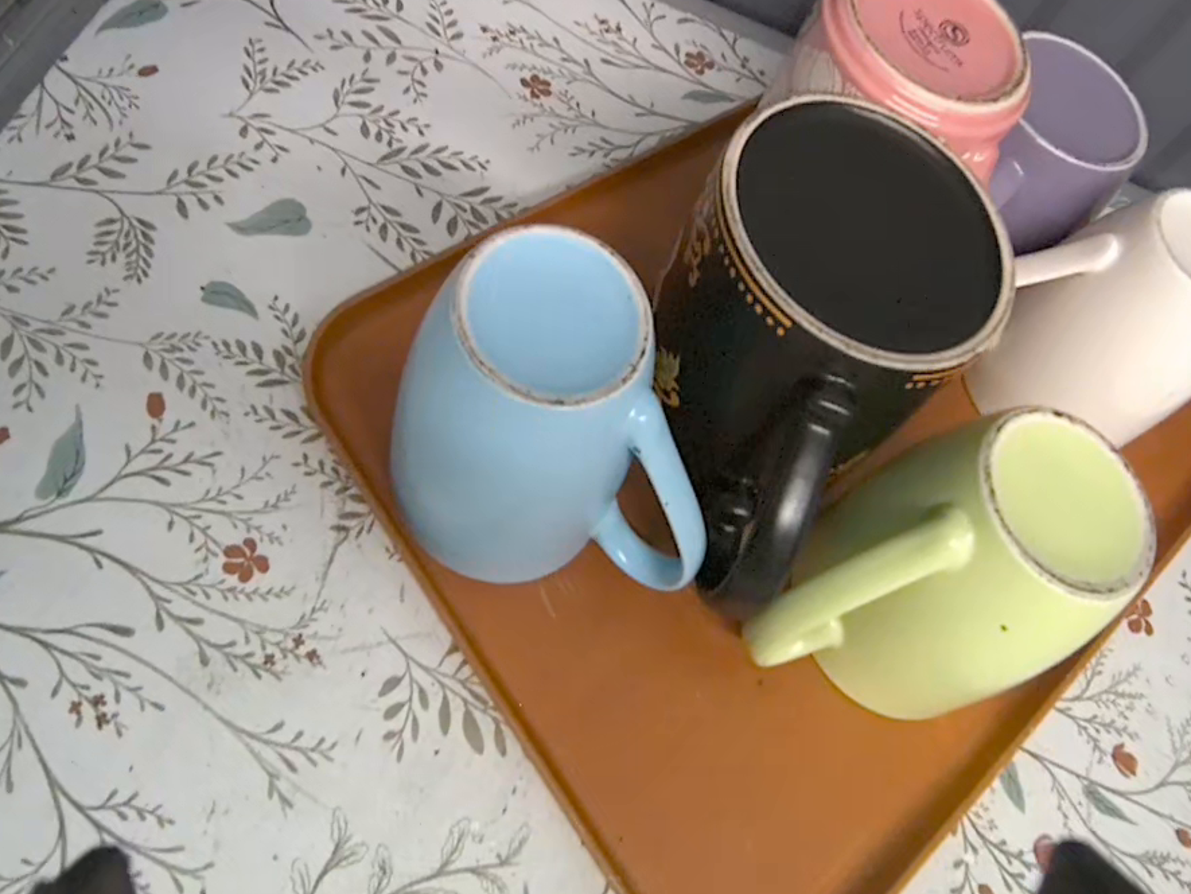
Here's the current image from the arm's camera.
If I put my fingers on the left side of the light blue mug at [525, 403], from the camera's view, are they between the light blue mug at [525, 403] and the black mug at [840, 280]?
No
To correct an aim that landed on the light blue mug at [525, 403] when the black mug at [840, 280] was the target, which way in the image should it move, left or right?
Right
